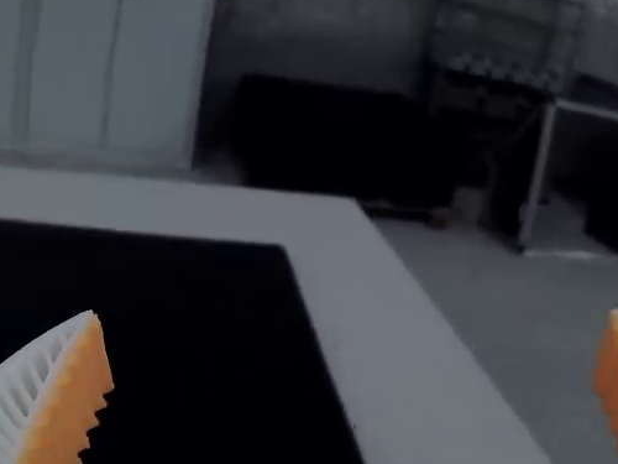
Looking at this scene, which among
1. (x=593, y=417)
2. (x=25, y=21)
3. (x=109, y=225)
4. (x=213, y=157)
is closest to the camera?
(x=109, y=225)

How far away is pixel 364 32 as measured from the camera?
3.825 metres

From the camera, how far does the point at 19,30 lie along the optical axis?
3052 mm

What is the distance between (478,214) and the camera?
398.1 centimetres

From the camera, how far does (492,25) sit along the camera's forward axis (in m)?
3.793

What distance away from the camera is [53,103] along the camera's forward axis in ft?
10.685

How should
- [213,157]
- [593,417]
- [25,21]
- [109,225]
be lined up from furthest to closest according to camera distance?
[213,157] → [25,21] → [593,417] → [109,225]

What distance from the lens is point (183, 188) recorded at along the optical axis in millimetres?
1151

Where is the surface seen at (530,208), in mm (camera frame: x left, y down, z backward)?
(-1127, -118, -3344)

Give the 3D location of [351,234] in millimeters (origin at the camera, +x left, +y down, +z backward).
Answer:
(-68, 4, -1095)

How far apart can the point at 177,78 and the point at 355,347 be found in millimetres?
2839

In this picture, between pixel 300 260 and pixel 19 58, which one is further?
pixel 19 58

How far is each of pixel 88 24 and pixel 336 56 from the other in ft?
4.831

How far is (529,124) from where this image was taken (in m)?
3.342

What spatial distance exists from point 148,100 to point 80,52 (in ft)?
1.496

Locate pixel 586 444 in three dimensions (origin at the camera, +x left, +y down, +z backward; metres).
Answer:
(-0.906, 0.708, -1.991)

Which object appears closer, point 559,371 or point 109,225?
point 109,225

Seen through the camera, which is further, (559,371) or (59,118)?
(59,118)

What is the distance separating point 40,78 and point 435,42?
224.6cm

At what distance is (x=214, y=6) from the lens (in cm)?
324.2

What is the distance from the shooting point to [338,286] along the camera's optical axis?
90.1 cm

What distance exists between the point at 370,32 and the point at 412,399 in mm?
3432

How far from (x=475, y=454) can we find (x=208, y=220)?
1.901 feet
